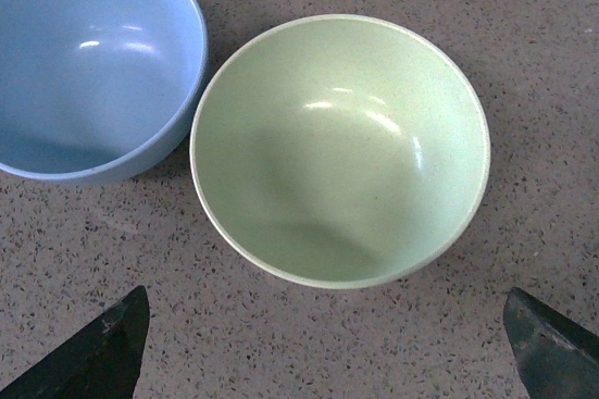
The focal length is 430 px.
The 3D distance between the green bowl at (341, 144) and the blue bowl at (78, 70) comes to 170 millimetres.
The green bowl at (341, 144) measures 132 millimetres across.
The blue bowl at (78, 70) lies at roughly 270 millimetres from the camera.
